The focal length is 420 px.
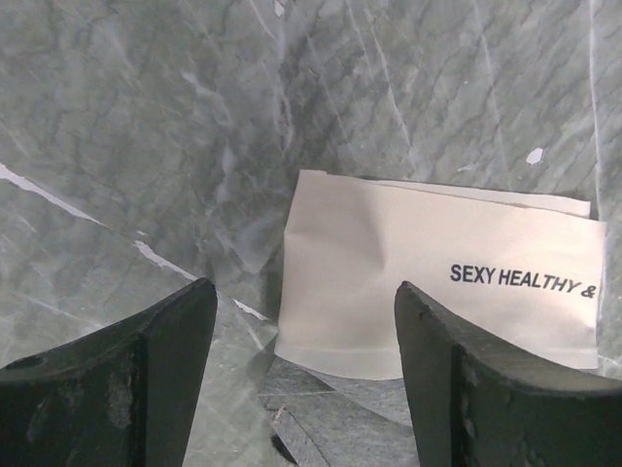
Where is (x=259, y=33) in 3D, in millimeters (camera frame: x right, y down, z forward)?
(-14, -56, 118)

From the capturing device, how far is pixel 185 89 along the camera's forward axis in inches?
4.72

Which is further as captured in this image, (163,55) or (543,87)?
(543,87)

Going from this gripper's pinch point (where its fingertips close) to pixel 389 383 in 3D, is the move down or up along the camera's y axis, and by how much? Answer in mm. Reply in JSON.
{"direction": "down", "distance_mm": 40}

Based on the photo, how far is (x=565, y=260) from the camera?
18.4 cm

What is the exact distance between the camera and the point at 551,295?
0.611ft

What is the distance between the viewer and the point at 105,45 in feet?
0.36

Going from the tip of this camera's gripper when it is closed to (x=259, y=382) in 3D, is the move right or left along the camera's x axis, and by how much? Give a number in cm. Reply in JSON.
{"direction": "left", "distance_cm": 2.0}

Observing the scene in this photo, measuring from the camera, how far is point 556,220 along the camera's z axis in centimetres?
17.5

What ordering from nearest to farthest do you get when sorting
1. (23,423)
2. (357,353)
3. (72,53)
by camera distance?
1. (23,423)
2. (72,53)
3. (357,353)

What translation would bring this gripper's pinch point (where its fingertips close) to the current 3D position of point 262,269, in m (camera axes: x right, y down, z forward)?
(-0.015, -0.005, 0.005)

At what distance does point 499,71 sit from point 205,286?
12.1 cm

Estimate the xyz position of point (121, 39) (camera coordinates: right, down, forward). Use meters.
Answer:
(-0.049, -0.051, 0.110)

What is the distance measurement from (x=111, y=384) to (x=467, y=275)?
14.4cm

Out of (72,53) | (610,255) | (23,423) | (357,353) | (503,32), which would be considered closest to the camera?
(23,423)

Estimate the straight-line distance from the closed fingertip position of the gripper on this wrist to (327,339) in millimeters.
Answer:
25

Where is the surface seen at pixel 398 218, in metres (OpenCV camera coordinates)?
(0.033, -0.006, 0.157)

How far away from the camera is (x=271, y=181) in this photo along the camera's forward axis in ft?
0.46

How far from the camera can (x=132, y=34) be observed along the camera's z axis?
0.11 metres

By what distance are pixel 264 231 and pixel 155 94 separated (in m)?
0.06

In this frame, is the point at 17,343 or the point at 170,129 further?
the point at 17,343

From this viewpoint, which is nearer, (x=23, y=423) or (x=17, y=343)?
(x=23, y=423)

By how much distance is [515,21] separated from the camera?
13.3 centimetres

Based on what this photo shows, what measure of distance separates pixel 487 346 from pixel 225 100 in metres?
0.10

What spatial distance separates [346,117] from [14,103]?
0.09 meters

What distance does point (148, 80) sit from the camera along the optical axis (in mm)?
116

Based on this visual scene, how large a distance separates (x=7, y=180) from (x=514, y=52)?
0.531 ft
